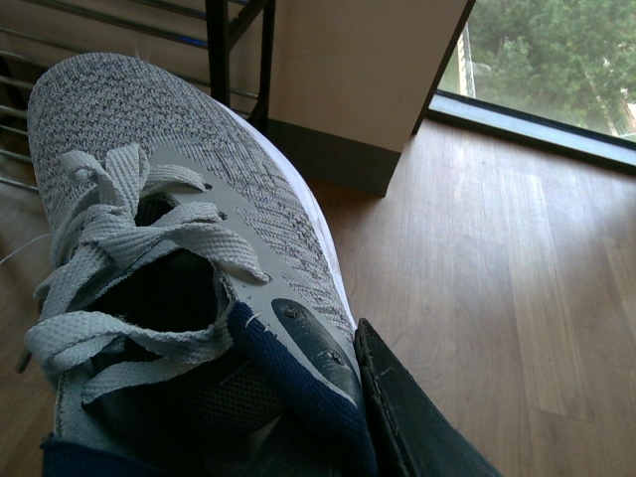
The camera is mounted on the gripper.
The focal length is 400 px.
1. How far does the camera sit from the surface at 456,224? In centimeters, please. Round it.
83 cm
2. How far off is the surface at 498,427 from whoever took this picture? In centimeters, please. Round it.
58 cm
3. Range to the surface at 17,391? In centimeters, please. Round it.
51 cm
